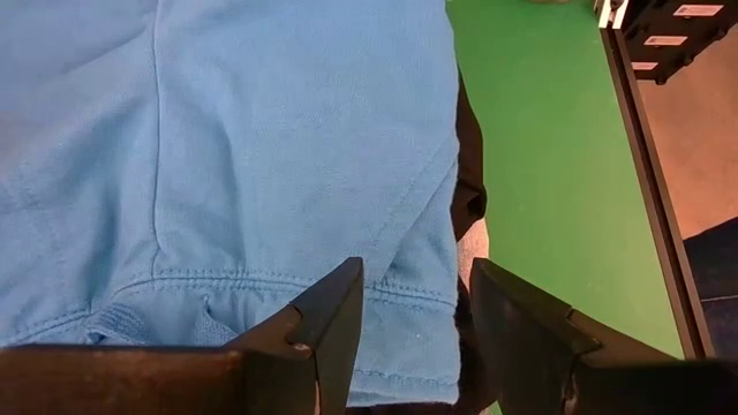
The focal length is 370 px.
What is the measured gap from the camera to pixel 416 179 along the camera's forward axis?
0.16 meters

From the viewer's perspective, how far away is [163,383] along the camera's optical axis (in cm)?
3.6

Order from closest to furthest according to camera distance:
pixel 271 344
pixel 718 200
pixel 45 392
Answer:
pixel 45 392, pixel 271 344, pixel 718 200

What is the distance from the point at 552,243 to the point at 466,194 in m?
0.11

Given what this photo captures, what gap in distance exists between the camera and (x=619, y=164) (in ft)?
0.86

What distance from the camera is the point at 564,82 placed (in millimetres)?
283

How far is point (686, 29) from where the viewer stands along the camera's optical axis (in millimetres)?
421

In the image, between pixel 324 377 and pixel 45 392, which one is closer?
pixel 45 392

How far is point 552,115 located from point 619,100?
0.187ft

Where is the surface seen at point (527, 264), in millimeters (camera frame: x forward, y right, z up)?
(235, 98, -33)

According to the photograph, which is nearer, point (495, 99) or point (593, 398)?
point (593, 398)

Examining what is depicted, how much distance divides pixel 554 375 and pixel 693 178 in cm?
145.1

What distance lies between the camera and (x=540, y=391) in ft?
0.22

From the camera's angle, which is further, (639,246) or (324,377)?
(639,246)

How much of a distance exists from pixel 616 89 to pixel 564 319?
289 mm

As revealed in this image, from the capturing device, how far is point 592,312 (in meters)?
0.23

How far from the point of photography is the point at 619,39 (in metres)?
0.30

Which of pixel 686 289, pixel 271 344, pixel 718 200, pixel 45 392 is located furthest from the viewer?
pixel 718 200

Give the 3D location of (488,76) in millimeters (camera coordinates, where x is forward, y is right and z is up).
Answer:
(281, 88, 102)

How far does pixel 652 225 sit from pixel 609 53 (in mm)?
143

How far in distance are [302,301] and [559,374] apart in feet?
0.16

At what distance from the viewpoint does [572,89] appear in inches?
11.08

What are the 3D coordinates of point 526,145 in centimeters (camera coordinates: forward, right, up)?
(26.3, 10.9, 4.7)
